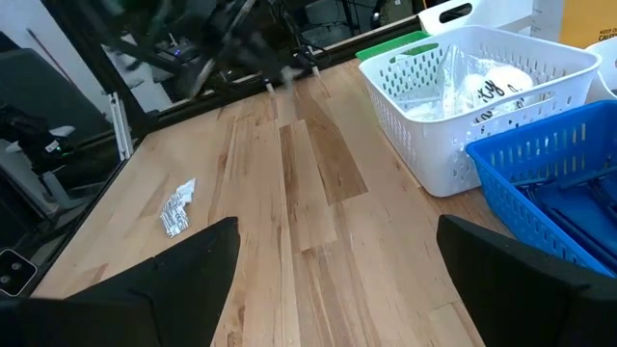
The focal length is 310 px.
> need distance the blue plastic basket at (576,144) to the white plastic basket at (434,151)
4.3 inches
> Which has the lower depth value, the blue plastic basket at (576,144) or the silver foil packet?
the blue plastic basket
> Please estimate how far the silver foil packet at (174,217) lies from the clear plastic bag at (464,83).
14.0 inches
